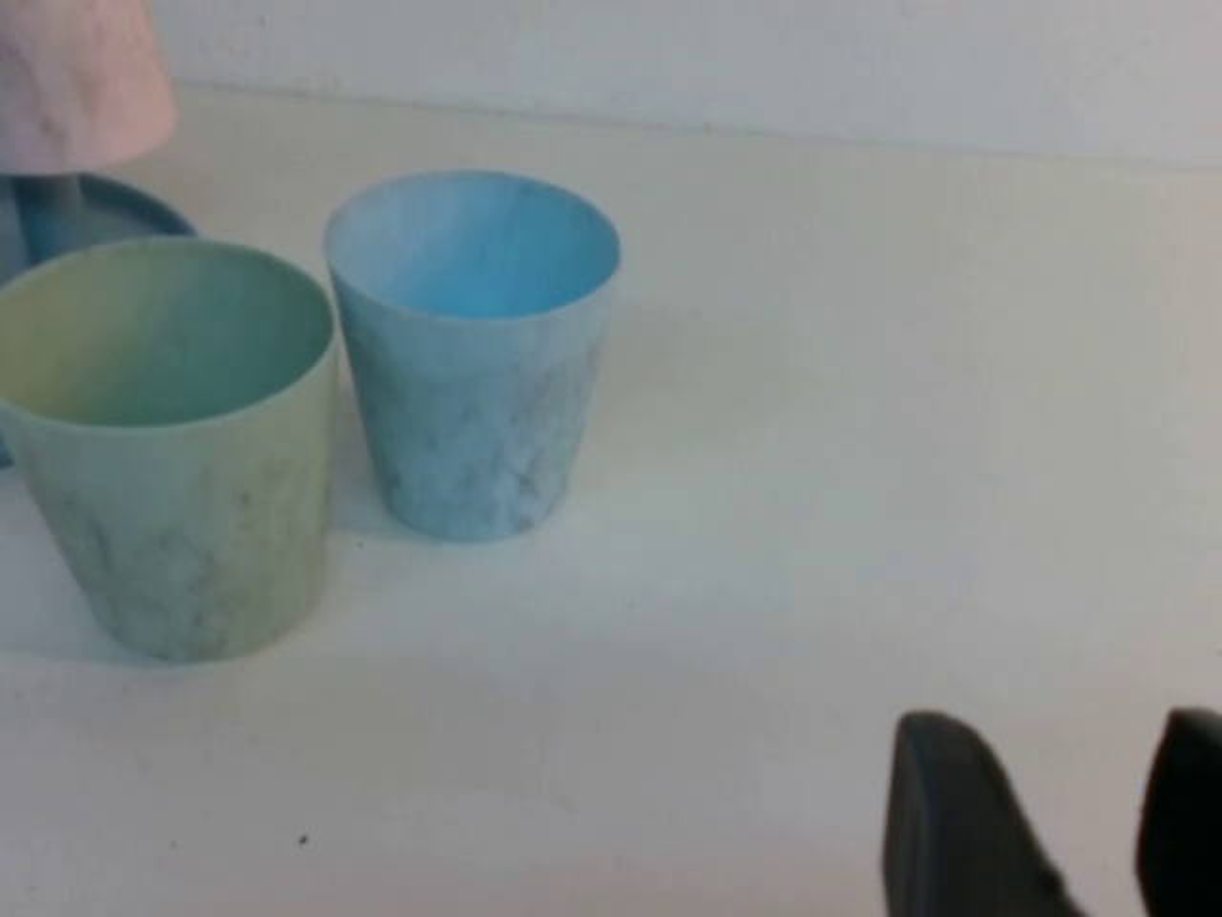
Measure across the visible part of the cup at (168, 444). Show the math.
Physical size ≈ 10.9 cm
Opposite edges: (168, 237), (168, 660)
Size in the image = 660 - 237 = 423 px
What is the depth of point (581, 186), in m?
0.53
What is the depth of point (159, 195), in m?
0.49
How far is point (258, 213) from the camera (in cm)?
48.5
